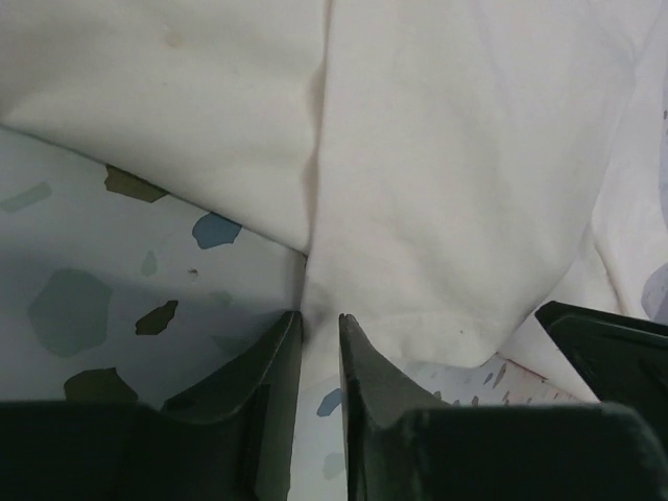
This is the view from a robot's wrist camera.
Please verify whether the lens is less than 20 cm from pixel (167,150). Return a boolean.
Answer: true
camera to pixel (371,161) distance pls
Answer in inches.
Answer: 5.6
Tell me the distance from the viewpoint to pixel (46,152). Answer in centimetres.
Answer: 8.9
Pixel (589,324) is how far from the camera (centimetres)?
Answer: 17.3
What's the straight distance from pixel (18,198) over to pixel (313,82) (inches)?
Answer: 3.3
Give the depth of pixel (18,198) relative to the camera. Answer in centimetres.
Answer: 8.8
